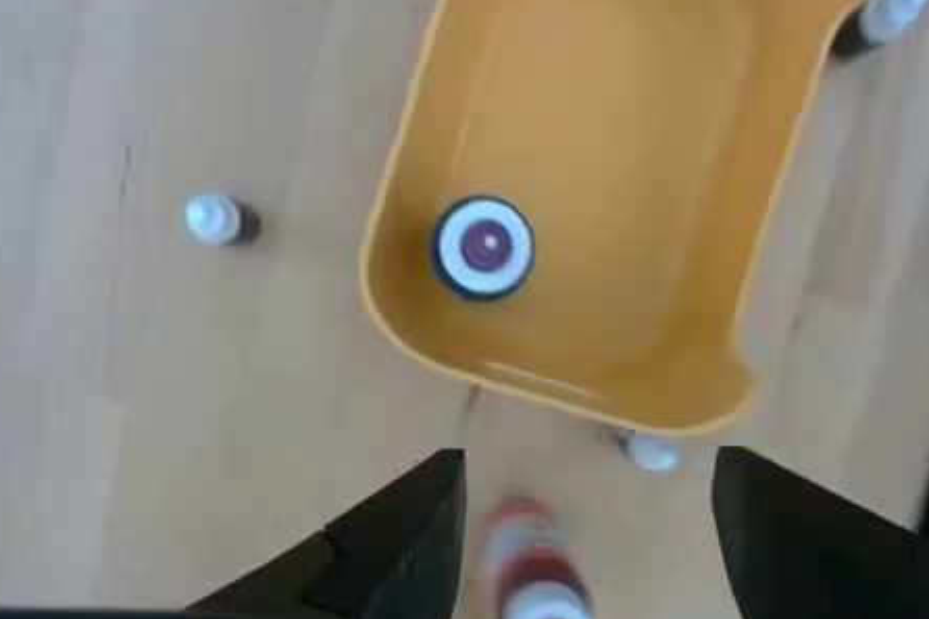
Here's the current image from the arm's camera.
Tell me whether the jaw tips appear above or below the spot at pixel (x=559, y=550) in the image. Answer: Above
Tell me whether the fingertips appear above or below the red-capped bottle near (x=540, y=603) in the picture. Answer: Above
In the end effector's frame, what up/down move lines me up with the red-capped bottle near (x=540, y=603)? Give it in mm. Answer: 94 down
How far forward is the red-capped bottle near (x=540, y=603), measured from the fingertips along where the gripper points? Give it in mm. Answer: 84
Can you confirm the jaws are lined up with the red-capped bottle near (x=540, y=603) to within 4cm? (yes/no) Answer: No
